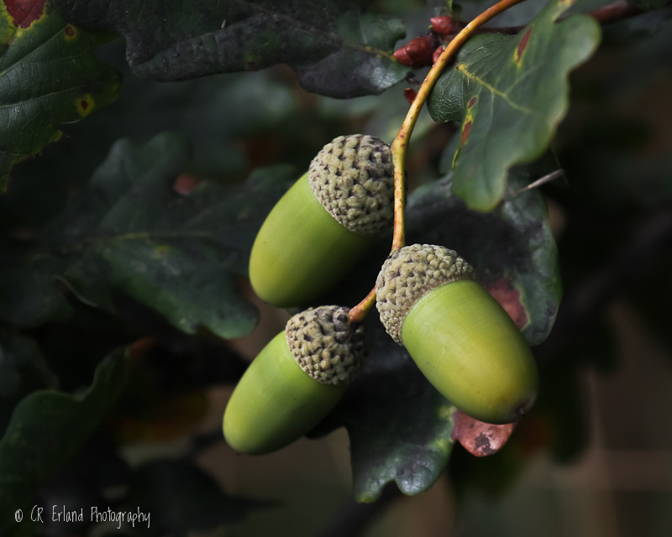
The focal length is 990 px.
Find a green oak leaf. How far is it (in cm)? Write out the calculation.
Pixel: (390, 372)
Endpoints: (357, 498), (528, 179)
Span in the image = √((528 - 357)² + (498 - 179)²) = 362 px
Real span ≈ 5.5 cm
Depth = focal length × real span / span in the image = 990 × 5.5 / 362 = 15.0 cm
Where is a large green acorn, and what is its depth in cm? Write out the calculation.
Pixel: (456, 333)
Endpoints: (392, 252), (522, 414)
Span in the image = √((522 - 392)² + (414 - 252)²) = 208 px
Real span ≈ 2.6 cm
Depth = focal length × real span / span in the image = 990 × 2.6 / 208 = 12.4 cm
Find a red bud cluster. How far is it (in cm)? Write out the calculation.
Pixel: (428, 44)
Endpoints: (402, 65), (458, 21)
Span in the image = √((458 - 402)² + (65 - 21)²) = 71 px
Real span ≈ 1.1 cm
Depth = focal length × real span / span in the image = 990 × 1.1 / 71 = 15.3 cm
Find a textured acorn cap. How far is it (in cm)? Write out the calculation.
Pixel: (355, 183)
Endpoints: (338, 137), (375, 234)
Span in the image = √((375 - 338)² + (234 - 137)²) = 104 px
Real span ≈ 1.5 cm
Depth = focal length × real span / span in the image = 990 × 1.5 / 104 = 14.3 cm
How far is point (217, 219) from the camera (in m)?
0.173
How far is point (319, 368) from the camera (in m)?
0.138
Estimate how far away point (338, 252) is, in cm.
14.3
